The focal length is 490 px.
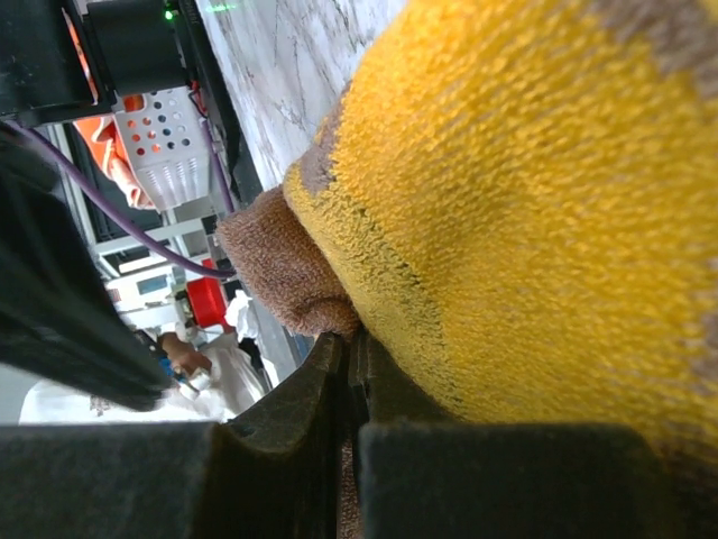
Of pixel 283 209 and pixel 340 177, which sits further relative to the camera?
pixel 283 209

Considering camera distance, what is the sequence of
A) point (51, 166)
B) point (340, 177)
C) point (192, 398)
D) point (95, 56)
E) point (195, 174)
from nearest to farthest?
1. point (340, 177)
2. point (51, 166)
3. point (95, 56)
4. point (195, 174)
5. point (192, 398)

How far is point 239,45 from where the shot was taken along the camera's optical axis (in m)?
0.23

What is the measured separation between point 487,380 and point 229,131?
301 millimetres

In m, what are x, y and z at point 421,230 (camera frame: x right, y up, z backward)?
(0.009, 0.006, -0.071)

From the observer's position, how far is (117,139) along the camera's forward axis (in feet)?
2.03

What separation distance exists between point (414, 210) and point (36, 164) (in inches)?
5.81

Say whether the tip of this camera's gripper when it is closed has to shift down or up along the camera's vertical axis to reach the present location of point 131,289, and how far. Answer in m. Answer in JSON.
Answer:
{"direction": "down", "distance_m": 0.074}

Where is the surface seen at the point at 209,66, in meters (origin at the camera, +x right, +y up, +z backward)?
(-0.099, 0.135, -0.326)

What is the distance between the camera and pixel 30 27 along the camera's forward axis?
302 mm

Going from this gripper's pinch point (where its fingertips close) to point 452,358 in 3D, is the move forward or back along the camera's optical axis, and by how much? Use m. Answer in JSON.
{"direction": "back", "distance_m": 0.068}

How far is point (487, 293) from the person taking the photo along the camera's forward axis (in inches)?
2.66

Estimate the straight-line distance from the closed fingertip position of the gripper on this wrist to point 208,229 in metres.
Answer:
0.70

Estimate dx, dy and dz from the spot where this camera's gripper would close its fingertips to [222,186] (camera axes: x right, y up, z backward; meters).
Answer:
(-0.130, 0.099, -0.325)

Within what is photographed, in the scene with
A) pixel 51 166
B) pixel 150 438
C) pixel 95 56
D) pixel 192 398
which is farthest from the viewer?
pixel 192 398

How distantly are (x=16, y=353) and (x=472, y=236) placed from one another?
4.75 inches

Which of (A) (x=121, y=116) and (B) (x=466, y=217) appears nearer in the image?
(B) (x=466, y=217)

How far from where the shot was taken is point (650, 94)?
41 millimetres

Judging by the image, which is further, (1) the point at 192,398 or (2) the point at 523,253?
(1) the point at 192,398

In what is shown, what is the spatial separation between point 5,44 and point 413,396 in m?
0.34

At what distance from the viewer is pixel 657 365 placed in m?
0.05

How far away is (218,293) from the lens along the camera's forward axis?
1.05 metres

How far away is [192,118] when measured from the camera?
1.772 ft

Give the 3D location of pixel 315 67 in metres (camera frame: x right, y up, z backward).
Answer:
(-0.012, 0.058, -0.141)

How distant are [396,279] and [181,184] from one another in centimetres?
59.1

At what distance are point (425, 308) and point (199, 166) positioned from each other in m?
0.56

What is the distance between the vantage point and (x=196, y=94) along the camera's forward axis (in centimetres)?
40.5
